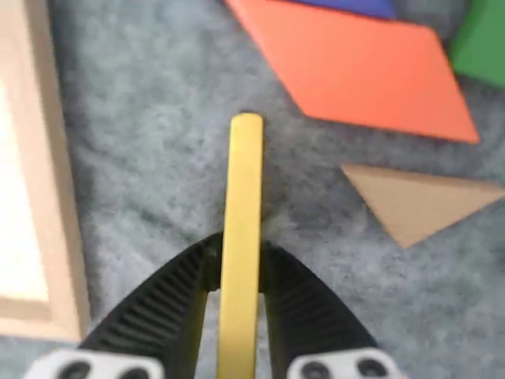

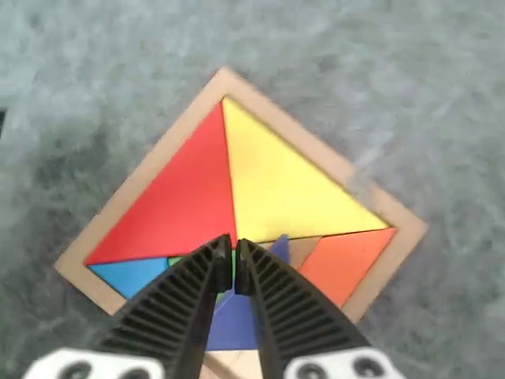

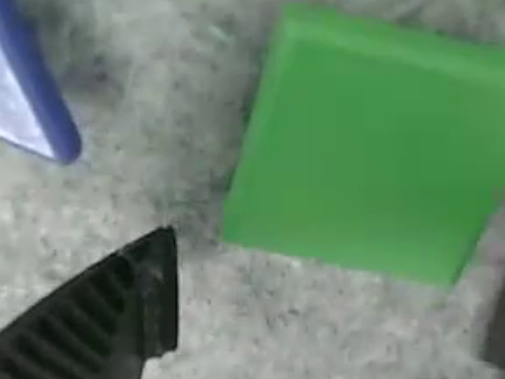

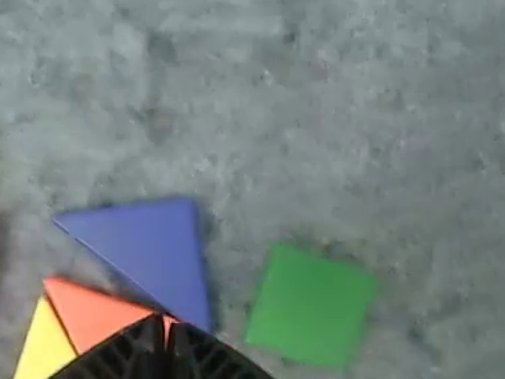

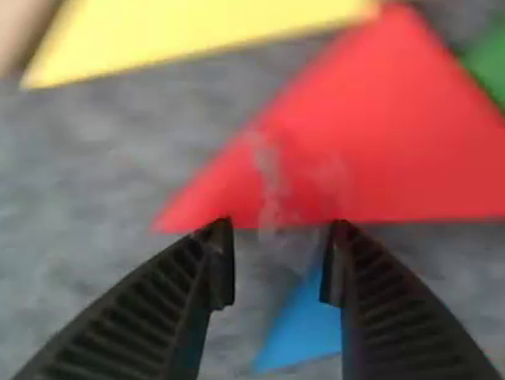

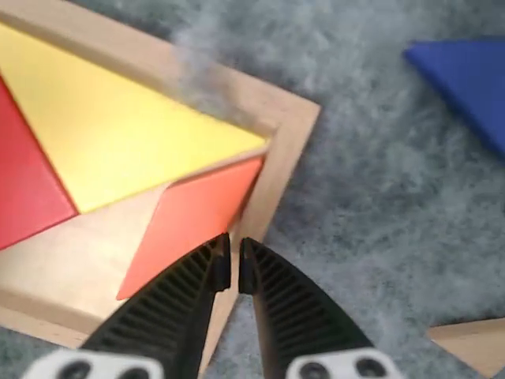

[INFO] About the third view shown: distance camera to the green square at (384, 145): 4.0in.
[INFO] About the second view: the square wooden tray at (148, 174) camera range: 6.3in.
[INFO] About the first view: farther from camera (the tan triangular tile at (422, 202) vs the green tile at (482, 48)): The tan triangular tile.
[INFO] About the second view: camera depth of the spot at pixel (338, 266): 6.2in.
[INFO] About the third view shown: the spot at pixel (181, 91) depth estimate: 4.3in.
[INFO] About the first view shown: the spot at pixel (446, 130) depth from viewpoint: 3.6in.
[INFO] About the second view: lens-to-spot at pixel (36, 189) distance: 6.6in.
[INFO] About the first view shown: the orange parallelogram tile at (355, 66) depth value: 3.4in.
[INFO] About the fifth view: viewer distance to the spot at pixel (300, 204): 4.9in.
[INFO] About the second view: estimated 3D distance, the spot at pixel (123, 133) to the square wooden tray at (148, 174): 1.1in.
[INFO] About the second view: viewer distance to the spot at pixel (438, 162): 6.9in.
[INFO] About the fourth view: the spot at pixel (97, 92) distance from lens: 7.9in.
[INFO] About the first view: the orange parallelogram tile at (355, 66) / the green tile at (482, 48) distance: 1.1in.
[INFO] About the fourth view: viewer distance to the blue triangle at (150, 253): 7.4in.
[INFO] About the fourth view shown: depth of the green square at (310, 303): 7.7in.
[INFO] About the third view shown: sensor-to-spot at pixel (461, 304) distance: 5.0in.
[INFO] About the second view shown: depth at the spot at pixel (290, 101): 6.9in.
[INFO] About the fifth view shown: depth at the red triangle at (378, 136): 4.6in.
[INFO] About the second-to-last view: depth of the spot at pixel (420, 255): 5.3in.
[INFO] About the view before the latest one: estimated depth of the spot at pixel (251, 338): 5.6in.
